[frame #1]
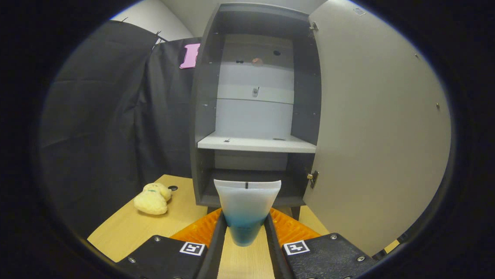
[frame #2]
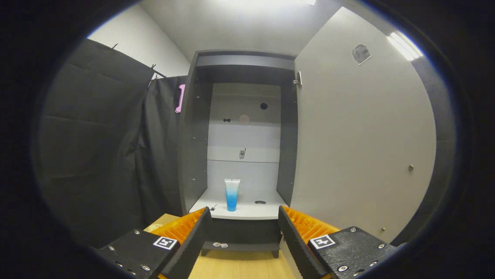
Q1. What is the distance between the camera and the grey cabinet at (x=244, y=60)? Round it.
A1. 0.43m

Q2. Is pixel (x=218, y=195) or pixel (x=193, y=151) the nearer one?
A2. pixel (x=193, y=151)

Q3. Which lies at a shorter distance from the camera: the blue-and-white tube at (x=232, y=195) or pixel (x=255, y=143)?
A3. the blue-and-white tube at (x=232, y=195)

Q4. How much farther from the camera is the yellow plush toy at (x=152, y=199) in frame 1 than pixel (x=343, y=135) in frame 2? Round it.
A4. 0.17m

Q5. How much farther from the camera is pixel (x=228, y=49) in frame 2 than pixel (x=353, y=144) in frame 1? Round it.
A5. 0.18m

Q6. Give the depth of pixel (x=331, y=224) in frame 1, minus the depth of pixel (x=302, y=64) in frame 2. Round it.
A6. -0.11m

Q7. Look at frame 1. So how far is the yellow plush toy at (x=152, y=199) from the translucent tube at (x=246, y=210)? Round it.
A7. 0.47m

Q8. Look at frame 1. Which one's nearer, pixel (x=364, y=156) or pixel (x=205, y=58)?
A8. pixel (x=364, y=156)

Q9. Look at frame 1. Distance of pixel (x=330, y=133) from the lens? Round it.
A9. 0.33m

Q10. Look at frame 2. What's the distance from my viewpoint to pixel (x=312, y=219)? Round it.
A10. 0.10m

